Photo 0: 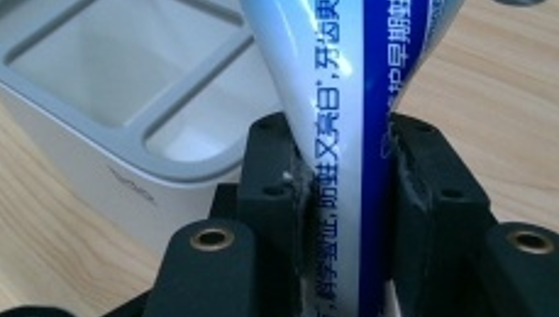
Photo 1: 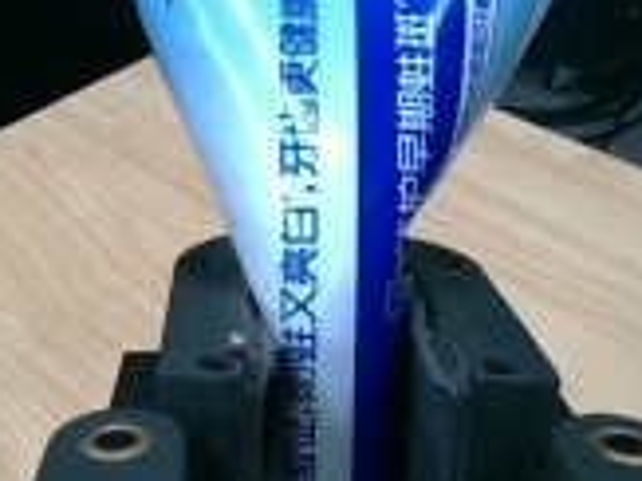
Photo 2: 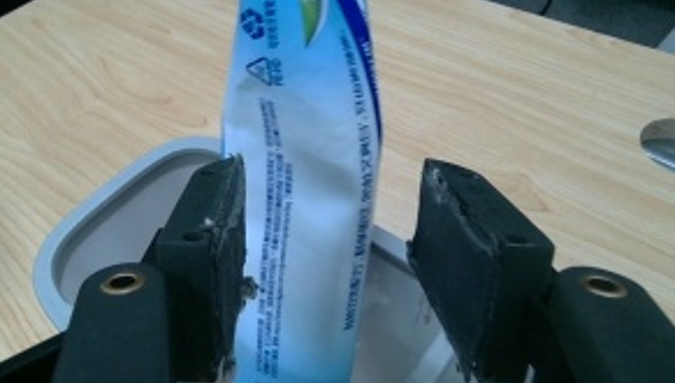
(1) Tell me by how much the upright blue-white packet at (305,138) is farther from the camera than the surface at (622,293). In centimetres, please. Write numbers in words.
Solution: five centimetres
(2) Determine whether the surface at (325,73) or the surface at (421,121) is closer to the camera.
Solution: the surface at (325,73)
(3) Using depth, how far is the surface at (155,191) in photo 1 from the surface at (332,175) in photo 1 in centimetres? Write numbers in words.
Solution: forty-six centimetres
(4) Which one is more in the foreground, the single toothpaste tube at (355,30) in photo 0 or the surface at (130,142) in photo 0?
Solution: the single toothpaste tube at (355,30) in photo 0
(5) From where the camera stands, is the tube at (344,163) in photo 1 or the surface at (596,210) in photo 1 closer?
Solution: the tube at (344,163) in photo 1
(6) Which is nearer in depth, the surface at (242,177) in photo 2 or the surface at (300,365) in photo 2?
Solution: the surface at (242,177) in photo 2
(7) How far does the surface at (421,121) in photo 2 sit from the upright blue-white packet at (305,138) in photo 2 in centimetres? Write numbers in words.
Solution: twenty-three centimetres
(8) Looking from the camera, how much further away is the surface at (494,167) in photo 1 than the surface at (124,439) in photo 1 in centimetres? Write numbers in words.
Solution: forty-five centimetres
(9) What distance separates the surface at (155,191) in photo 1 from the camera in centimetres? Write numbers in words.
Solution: fifty-three centimetres
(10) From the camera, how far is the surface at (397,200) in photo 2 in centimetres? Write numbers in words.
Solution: twenty-nine centimetres
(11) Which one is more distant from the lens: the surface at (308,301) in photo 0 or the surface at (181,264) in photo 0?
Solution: the surface at (308,301) in photo 0
